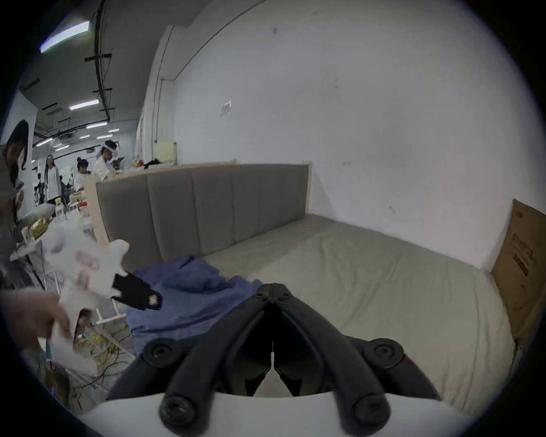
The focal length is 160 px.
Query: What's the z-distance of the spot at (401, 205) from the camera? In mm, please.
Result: 753
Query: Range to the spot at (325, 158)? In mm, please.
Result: 1016
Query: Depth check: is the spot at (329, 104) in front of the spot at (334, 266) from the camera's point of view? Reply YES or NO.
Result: NO
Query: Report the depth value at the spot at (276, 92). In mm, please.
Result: 1093
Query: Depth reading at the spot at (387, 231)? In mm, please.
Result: 845
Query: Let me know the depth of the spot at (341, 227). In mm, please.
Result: 949
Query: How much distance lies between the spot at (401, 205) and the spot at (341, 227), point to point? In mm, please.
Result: 400
